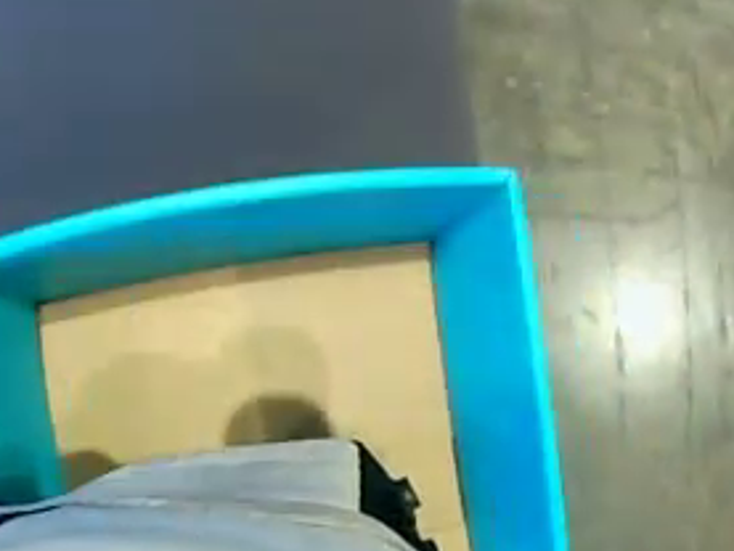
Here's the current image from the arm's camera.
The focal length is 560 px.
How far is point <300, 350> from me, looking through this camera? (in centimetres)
Its depth is about 37.9 cm.
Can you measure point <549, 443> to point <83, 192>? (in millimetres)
About 355 mm apart.
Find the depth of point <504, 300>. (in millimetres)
Roughly 292 mm.
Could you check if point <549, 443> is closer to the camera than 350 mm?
Yes.
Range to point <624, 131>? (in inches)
I'd estimate 55.9 in.
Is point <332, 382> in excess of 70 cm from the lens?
No.
